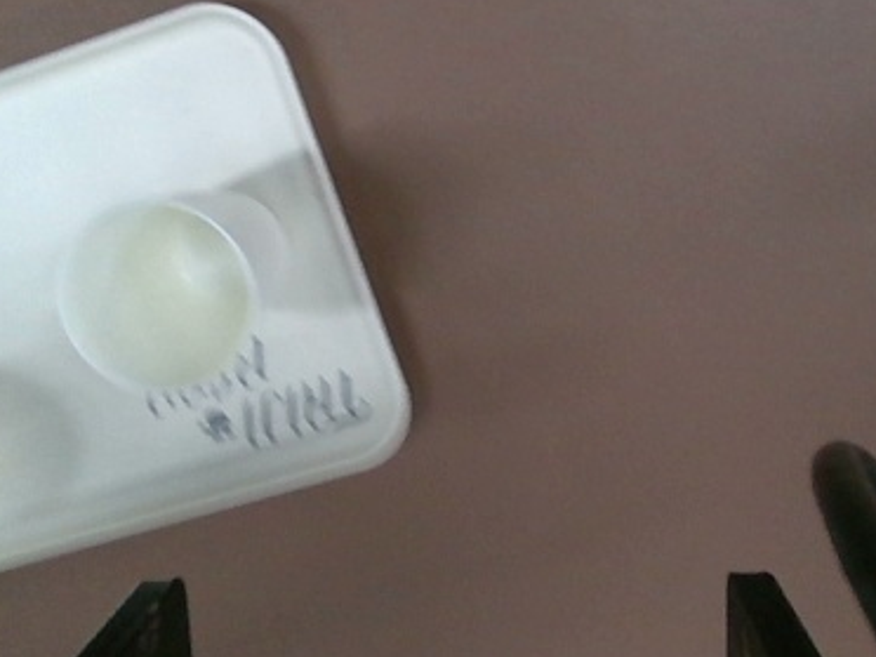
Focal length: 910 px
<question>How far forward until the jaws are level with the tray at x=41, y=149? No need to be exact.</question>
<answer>Approximately 26 centimeters.</answer>
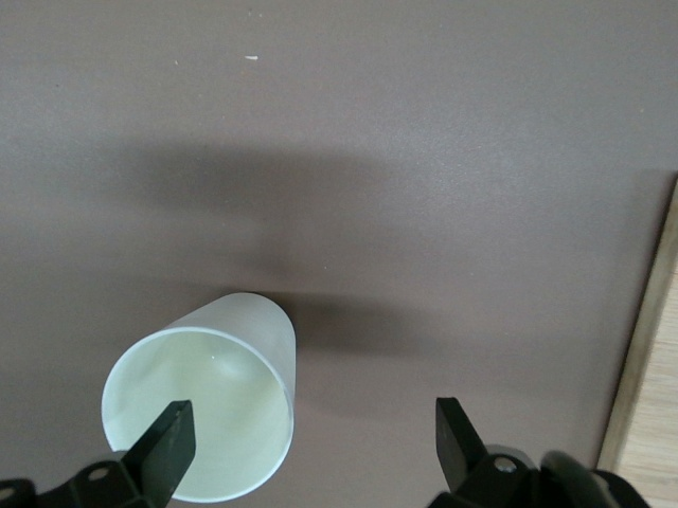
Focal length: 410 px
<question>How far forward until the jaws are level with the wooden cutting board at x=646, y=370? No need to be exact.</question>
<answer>Approximately 5 centimeters.</answer>
